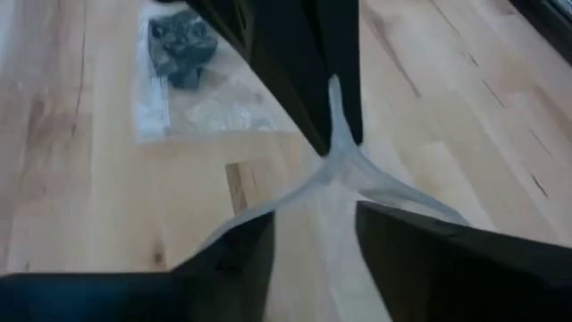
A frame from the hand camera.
In this image, the depth of the spot at x=172, y=166 is roughly 8.0 in.
In this image, the depth of the spot at x=506, y=117 is roughly 10.0 in.
In this image, the depth of the spot at x=433, y=14 is roughly 12.4 in.
In this image, the depth of the spot at x=470, y=194 is roughly 8.5 in.
In this image, the depth of the spot at x=368, y=156 is roughly 8.8 in.
In this image, the depth of the spot at x=113, y=224 is roughly 7.2 in.
The depth of the spot at x=135, y=125 is 8.5 in.
